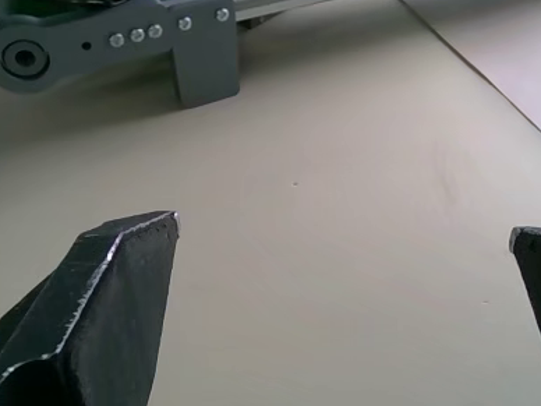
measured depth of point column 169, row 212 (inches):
4.0
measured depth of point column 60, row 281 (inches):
2.7
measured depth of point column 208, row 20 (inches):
11.6
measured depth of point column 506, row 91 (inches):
13.6
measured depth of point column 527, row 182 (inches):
11.1
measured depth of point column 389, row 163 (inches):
11.3
